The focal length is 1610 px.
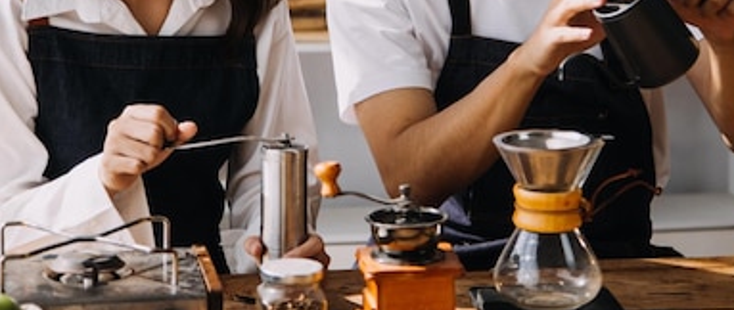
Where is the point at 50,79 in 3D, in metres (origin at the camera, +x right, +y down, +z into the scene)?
(-0.49, -0.12, 2.47)

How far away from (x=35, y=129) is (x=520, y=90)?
754mm

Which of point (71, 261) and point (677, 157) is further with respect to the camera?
point (677, 157)

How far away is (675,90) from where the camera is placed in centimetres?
433

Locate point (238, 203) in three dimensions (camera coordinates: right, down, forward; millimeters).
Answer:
(-208, 79, 2603)

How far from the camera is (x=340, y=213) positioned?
411 centimetres

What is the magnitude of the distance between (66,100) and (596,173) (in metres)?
0.89

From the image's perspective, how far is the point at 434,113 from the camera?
2629 mm

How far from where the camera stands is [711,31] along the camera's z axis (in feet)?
8.24

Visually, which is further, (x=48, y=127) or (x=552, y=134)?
(x=48, y=127)

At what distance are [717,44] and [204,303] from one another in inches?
44.1

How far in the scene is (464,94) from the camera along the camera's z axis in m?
2.70

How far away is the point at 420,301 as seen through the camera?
191 cm

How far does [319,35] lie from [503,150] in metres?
2.06

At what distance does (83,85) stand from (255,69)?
0.28 metres

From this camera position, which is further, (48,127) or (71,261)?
(48,127)

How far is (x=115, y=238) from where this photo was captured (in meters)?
2.31

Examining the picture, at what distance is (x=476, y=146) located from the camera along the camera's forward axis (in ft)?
8.32

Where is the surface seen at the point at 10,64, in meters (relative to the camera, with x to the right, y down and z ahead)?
(-0.54, -0.14, 2.44)

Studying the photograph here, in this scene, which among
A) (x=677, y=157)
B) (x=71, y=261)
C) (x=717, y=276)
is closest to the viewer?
(x=71, y=261)

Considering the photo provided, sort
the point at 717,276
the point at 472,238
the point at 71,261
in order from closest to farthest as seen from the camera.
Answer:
the point at 71,261 → the point at 717,276 → the point at 472,238

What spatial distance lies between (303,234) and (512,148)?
328 millimetres

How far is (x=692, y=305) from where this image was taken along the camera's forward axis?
6.94 feet
